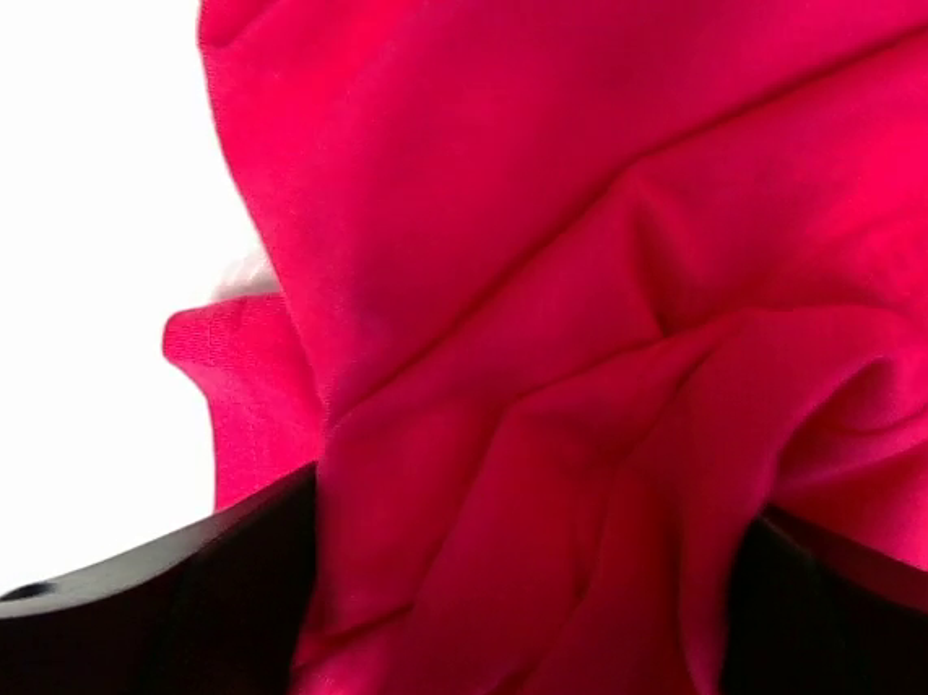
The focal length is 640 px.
| distance camera to the pink shirt near <637, 323> | 4.4 inches. |
| lateral move to align with the pink shirt near <637, 323> | Right: 0.9 inches. |
